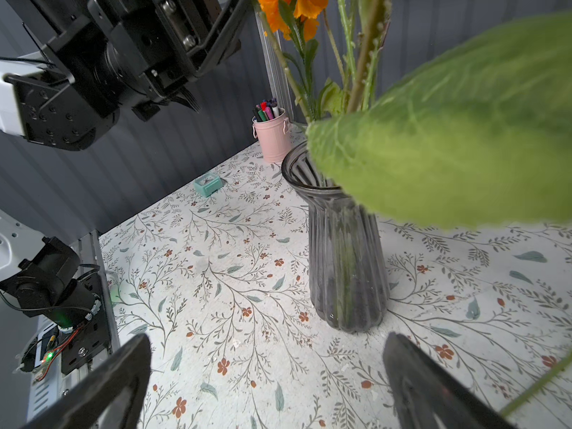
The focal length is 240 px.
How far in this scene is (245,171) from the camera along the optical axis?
70.8cm

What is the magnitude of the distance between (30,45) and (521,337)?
36.71 inches

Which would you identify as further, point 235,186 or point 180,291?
point 235,186

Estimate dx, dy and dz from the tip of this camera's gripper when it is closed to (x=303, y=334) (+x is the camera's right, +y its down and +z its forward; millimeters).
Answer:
(27, 101, 232)

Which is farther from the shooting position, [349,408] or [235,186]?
[235,186]

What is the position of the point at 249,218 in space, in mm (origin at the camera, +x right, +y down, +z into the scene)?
(-85, 9, 537)

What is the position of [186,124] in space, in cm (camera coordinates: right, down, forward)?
(-31.3, -26.1, 72.7)

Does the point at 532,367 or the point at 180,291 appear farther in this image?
the point at 180,291

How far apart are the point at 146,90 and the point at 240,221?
0.374 m

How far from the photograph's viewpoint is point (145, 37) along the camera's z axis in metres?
0.158

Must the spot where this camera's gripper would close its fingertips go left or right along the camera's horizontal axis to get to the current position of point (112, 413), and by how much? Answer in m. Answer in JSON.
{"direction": "left", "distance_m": 0.043}

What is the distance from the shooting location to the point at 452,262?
359mm

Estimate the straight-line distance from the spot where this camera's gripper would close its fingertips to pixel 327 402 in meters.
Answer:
0.230

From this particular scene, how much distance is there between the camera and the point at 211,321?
37.1 cm

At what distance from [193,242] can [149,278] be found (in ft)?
0.354

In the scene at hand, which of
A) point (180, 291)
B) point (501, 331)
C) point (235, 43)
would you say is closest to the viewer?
point (235, 43)

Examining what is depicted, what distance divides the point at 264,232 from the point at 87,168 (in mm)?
518

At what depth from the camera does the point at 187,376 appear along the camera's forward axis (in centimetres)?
31.7

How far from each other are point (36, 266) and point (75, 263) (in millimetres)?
56

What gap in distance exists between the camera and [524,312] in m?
0.296

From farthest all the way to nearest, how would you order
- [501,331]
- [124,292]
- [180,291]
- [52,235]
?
[52,235] → [124,292] → [180,291] → [501,331]

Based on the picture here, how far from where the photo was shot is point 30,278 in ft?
1.085

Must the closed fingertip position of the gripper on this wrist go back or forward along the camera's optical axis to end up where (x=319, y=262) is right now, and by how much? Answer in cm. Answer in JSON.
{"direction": "forward", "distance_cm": 17.6}

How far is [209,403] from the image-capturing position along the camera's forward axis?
29.0 cm

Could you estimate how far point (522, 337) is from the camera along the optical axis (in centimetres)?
27.9

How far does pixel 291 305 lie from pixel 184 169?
23.48 inches

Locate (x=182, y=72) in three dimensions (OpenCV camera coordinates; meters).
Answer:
(-0.081, -0.102, 0.180)
